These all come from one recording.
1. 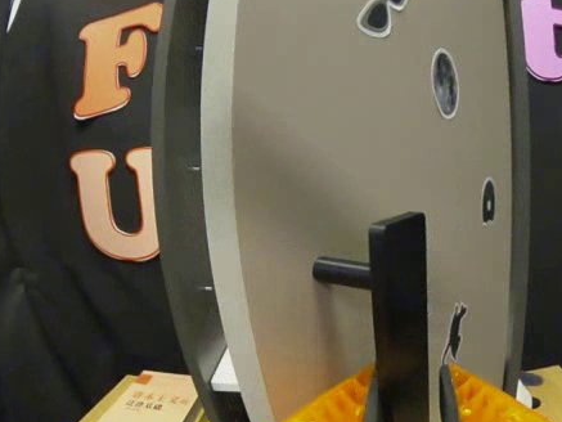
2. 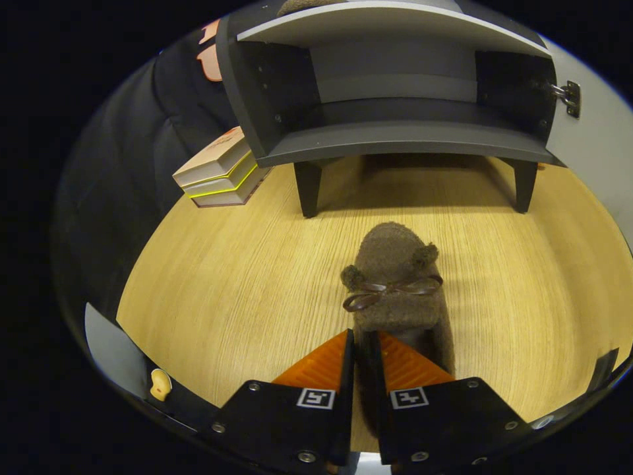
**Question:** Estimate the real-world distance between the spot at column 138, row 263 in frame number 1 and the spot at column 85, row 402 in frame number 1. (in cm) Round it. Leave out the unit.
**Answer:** 57

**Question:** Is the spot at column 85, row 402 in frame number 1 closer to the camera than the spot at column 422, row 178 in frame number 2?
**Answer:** no

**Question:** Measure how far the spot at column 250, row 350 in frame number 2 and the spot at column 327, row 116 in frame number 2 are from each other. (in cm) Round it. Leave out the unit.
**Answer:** 35

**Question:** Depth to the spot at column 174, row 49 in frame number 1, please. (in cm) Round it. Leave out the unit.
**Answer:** 40

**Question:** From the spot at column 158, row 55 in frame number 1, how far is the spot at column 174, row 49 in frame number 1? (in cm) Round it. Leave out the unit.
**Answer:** 2

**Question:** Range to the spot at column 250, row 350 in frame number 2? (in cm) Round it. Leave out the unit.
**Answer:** 18

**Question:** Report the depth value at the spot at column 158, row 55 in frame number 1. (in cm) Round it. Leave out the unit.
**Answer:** 40

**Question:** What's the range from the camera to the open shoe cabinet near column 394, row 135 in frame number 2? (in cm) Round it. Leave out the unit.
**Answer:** 17

